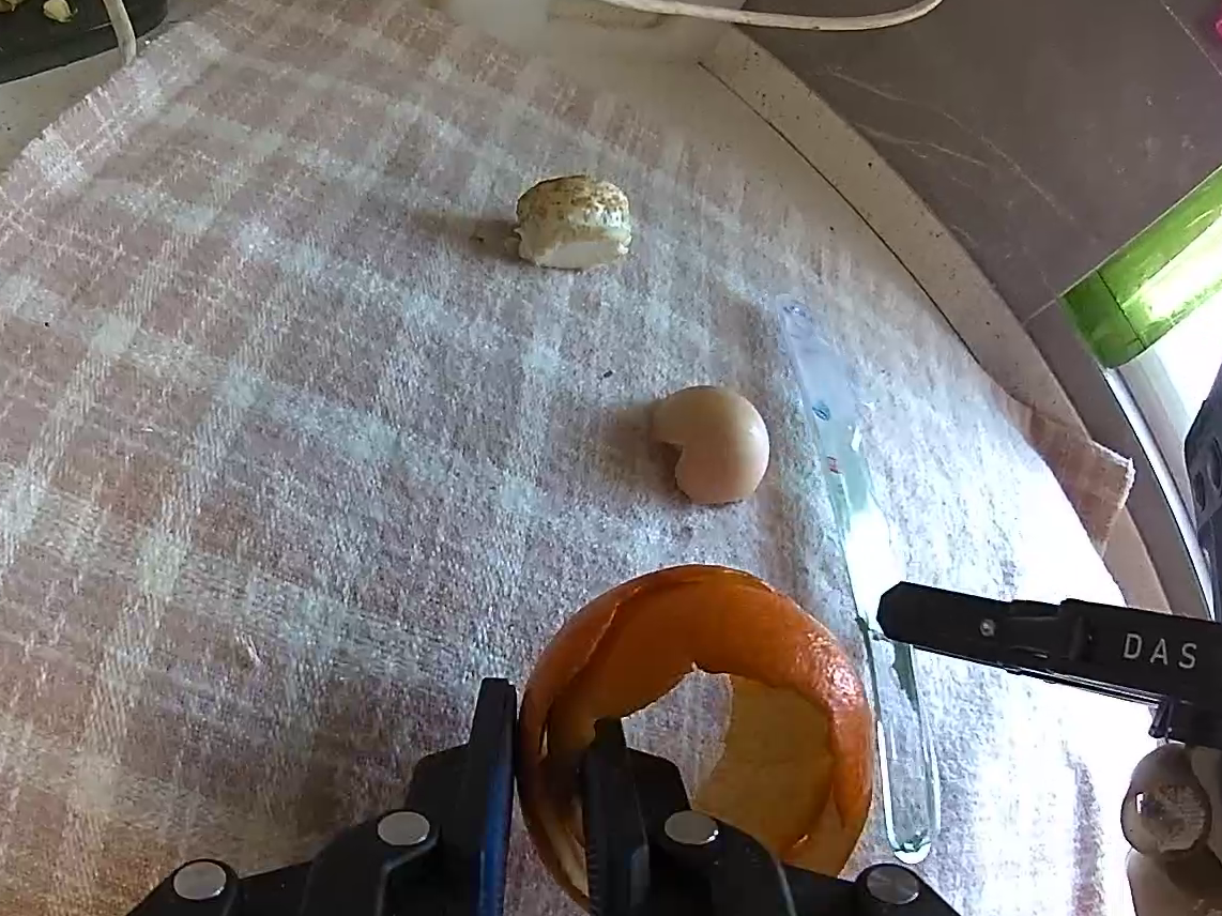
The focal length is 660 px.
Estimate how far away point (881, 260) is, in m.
0.390
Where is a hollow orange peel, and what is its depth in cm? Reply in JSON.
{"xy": [751, 673], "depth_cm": 10.1}
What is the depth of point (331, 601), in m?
0.139
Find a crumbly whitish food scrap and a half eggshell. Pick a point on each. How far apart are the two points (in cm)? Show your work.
Crumbly whitish food scrap: pixel (575, 220), depth ≈ 19.1 cm
Half eggshell: pixel (716, 442), depth ≈ 18.6 cm
Difference in the image plane ≈ 8.2 cm
Depth difference = 19.1 - 18.6 = 0.5 cm
Straight-line distance = √(difference in the image plane² + depth difference²) = √(8.2² + 0.5²) = 8.2 cm
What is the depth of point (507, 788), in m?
0.091
